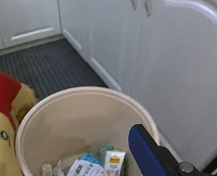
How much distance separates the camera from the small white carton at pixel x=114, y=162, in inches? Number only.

18.2

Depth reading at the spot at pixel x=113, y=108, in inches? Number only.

17.8

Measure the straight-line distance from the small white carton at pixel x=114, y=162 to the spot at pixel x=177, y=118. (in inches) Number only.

11.1

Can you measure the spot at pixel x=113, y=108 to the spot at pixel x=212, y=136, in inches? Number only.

12.3

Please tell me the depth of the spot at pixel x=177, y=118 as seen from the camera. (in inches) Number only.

24.8

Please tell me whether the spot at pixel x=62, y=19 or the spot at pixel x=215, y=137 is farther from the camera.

spot at pixel x=62, y=19

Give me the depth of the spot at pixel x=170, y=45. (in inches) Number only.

21.9

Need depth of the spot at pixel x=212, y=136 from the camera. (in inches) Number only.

19.6

